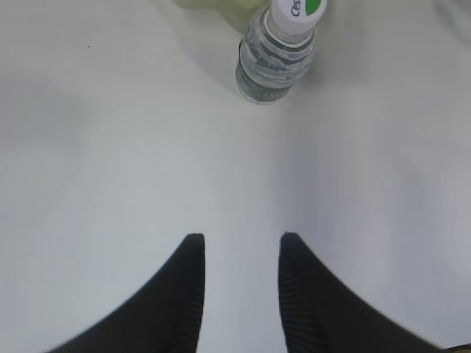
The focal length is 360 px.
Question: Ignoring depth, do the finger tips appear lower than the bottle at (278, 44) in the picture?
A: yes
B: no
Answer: A

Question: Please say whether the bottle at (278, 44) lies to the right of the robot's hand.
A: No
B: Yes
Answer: B

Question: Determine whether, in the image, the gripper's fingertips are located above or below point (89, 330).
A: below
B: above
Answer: B

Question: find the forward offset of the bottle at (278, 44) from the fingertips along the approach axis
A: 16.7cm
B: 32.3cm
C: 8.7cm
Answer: A

